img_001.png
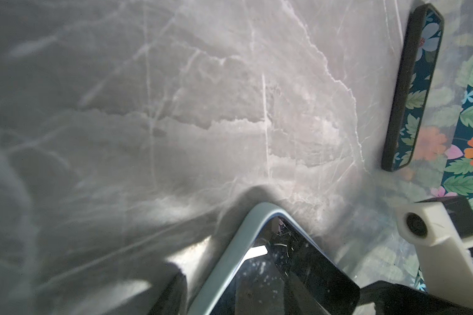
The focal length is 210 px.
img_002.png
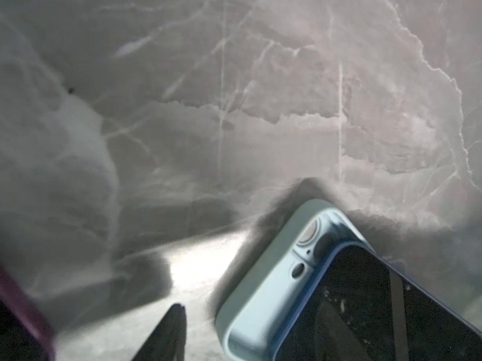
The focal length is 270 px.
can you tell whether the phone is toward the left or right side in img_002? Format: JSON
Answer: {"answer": "right"}
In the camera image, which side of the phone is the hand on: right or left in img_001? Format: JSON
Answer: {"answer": "left"}
